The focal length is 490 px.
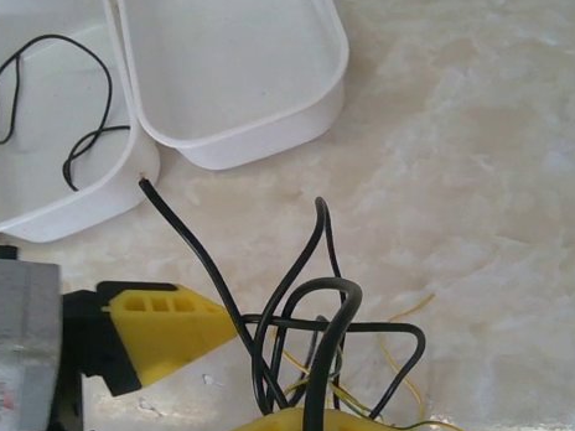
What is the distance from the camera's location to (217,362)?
35.1 centimetres

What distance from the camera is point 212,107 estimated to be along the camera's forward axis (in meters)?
0.44

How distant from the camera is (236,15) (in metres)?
0.47

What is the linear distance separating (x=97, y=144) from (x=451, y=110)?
0.31 m

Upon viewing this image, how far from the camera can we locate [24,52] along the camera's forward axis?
0.51m

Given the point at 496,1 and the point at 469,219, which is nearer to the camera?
the point at 469,219

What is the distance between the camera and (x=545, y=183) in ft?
1.14

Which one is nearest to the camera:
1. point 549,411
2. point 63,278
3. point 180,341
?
point 180,341

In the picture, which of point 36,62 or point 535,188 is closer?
point 535,188

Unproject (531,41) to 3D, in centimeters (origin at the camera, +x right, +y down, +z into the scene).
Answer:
(19.6, -14.0, 39.4)

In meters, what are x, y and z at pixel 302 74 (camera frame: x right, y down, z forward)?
(0.013, -0.120, 0.426)

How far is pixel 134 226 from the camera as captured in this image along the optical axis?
412 mm

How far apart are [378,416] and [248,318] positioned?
11.5 centimetres

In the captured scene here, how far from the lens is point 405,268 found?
1.140 ft

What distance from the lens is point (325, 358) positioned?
8.4 centimetres

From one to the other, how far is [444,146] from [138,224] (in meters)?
0.26

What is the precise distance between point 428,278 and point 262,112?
0.20 metres
